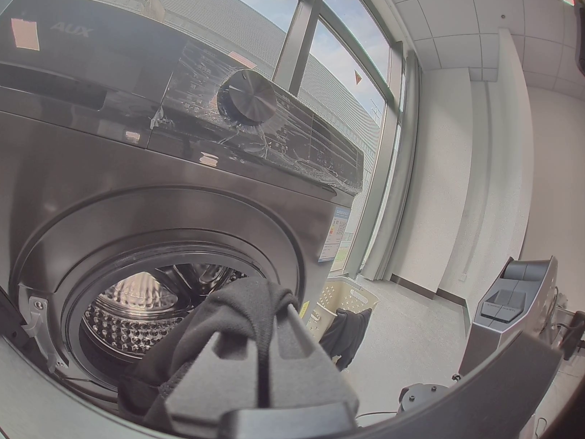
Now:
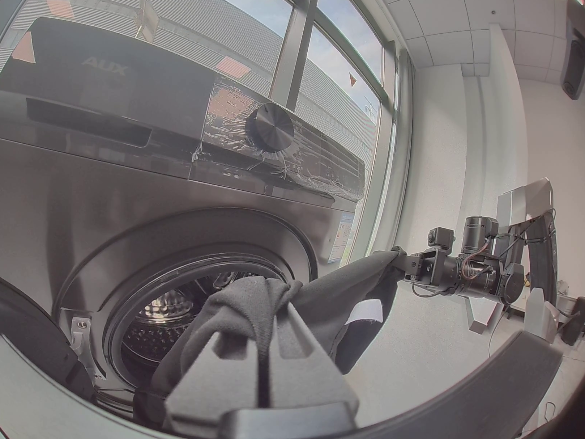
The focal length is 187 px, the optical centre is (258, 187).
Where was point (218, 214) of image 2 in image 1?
[182, 194]
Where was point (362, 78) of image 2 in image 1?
[368, 76]
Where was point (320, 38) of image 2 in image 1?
[328, 37]
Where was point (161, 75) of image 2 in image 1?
[127, 37]
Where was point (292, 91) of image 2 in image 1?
[292, 85]
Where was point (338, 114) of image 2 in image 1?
[341, 112]
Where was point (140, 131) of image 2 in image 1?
[97, 93]
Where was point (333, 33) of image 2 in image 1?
[340, 29]
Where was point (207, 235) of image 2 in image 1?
[170, 217]
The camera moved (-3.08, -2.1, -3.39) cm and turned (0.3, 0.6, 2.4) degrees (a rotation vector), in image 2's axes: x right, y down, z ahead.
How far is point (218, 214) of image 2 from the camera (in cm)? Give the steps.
Same point in image 1: (182, 194)
Lens distortion: small
Corrected for the turn = (182, 194) rotated by (-0.3, -0.6, -2.4) degrees = (180, 198)
Disparity in x = 180 − 218 = -38 px
Pixels from centre = 180 − 258 = -78 px
Depth = (focal length × move right − pixels from centre × move ahead) ÷ disparity = (187 × (-3.08) − (-78) × (-3.39)) ÷ (-38) = (-575.96 − 264.42) ÷ (-38) = -840.38 ÷ (-38) = 22.1 cm
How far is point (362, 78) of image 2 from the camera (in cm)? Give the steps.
Same point in image 1: (368, 76)
Lens distortion: too large to triangulate
Estimated depth ≈ 154.7 cm
